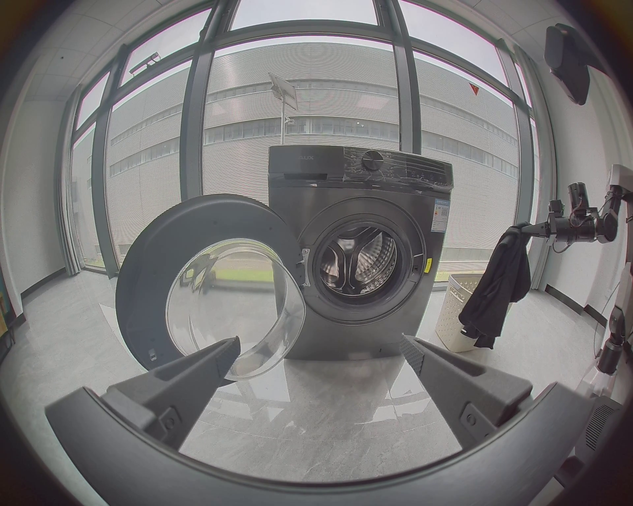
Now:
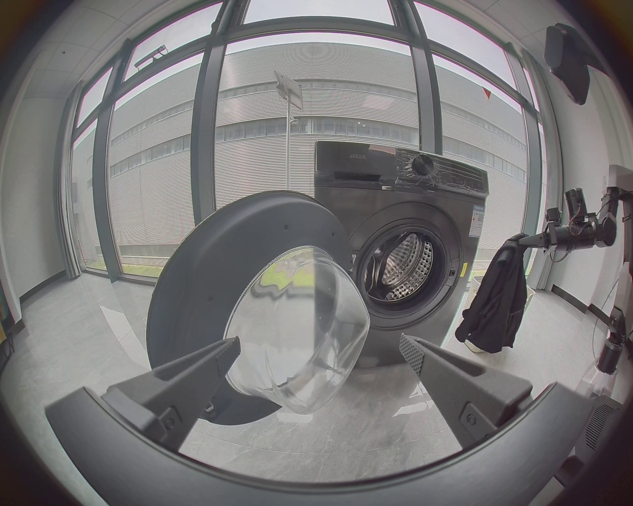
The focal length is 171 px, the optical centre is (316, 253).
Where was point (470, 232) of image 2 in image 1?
[432, 226]
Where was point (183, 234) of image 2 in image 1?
hidden
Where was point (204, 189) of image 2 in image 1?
[192, 190]
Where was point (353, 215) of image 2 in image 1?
[304, 211]
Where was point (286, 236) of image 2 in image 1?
[217, 229]
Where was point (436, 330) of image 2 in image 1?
[403, 326]
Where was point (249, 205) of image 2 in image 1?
[184, 207]
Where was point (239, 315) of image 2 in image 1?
[178, 288]
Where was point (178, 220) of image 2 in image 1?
hidden
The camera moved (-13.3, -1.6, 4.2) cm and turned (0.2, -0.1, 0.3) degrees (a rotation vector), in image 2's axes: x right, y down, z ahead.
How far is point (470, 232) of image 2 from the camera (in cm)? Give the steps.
Same point in image 1: (432, 226)
Lens distortion: too large to triangulate
Depth ≈ 45.3 cm
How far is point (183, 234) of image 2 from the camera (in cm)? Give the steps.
Same point in image 1: hidden, so can't triangulate
Depth ≈ 106.3 cm
